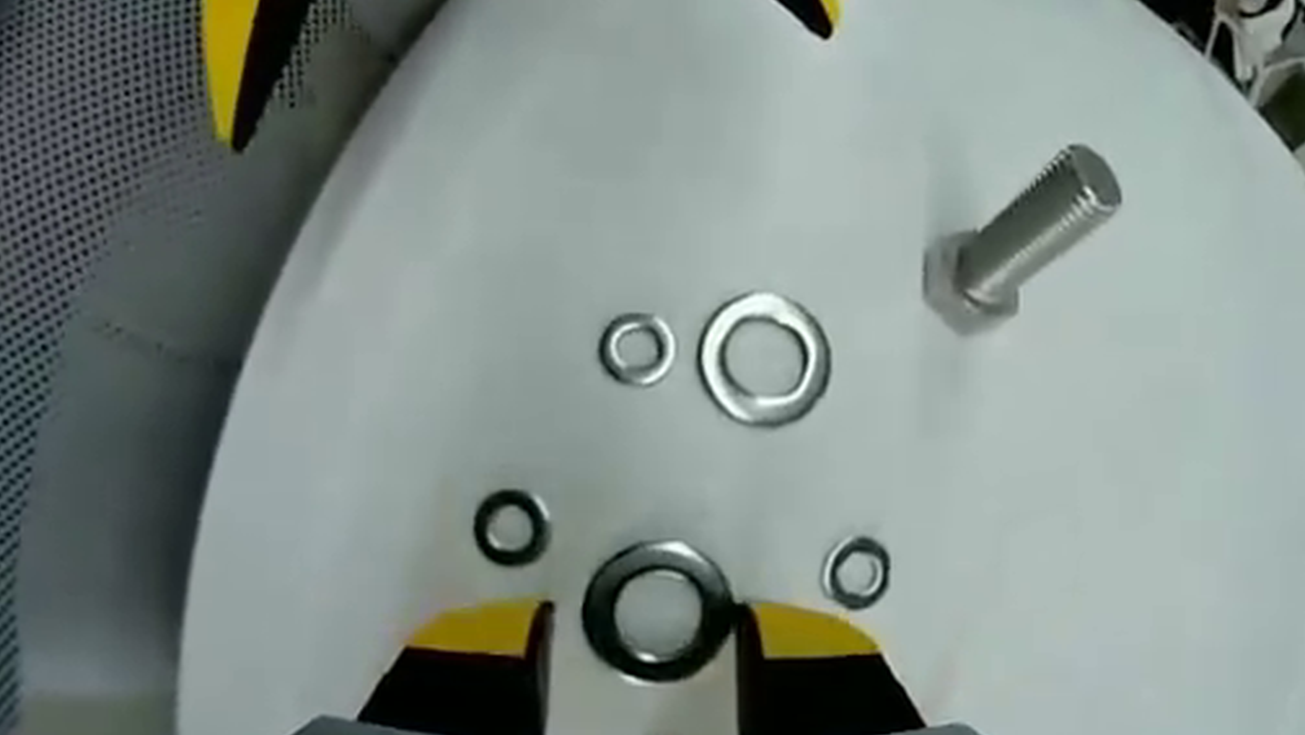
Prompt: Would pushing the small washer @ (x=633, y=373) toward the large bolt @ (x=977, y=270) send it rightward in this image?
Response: yes

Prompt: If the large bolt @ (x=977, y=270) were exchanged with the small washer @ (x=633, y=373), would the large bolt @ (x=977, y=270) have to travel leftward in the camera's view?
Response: yes

